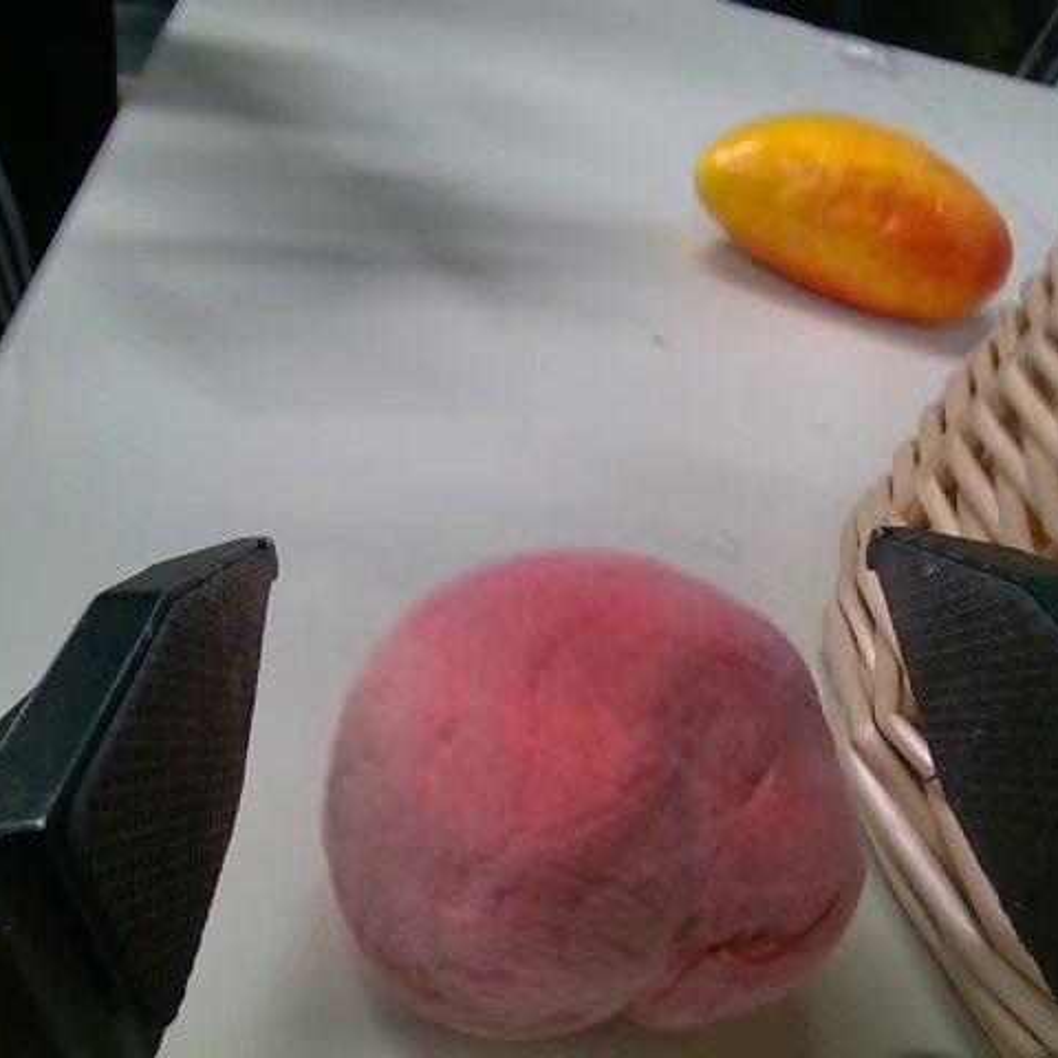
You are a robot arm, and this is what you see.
| camera depth of the mango | 266 mm |
| physical length of the mango | 107 mm |
